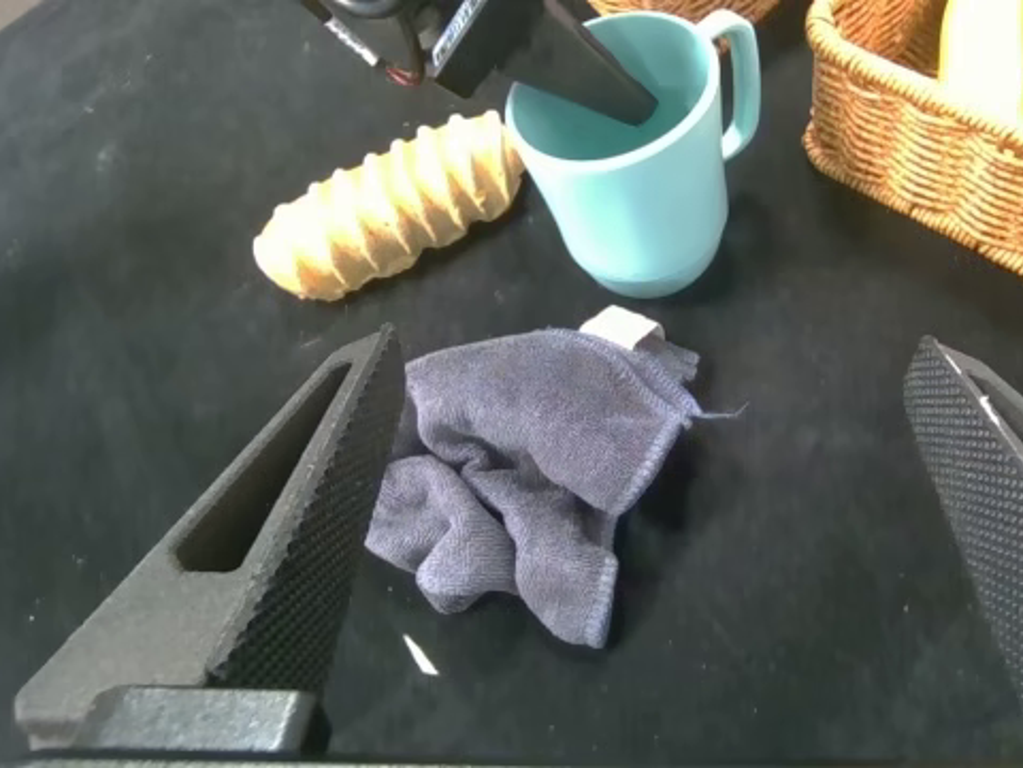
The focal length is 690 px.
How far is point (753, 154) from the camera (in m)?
0.338
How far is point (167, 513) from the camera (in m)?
0.329
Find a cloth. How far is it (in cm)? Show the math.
Pixel: (523, 481)
Endpoints: (445, 610), (613, 313)
Apparent size = √((613 − 445)² + (610 − 313)²) = 341 px
Real size ≈ 13.2 cm
Depth = focal length × real size ÷ apparent size = 690 × 13.2 ÷ 341 = 26.7 cm
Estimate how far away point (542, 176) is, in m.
0.255
